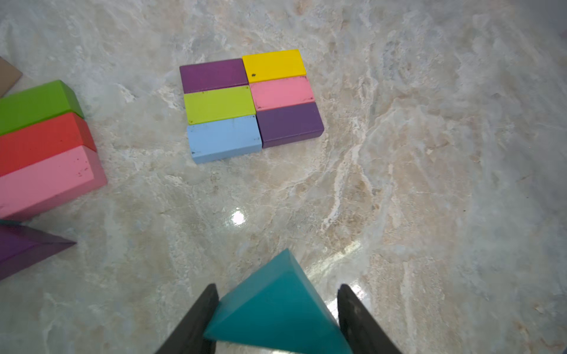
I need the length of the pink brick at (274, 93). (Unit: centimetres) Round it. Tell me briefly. Looks like 6 cm.
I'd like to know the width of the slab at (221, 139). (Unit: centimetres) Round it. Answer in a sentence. I'd estimate 3 cm.
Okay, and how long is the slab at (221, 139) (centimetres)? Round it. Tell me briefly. Roughly 6 cm at its longest.
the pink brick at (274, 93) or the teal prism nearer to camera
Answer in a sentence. The closer one is the teal prism.
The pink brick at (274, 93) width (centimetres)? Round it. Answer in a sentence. I'd estimate 3 cm.
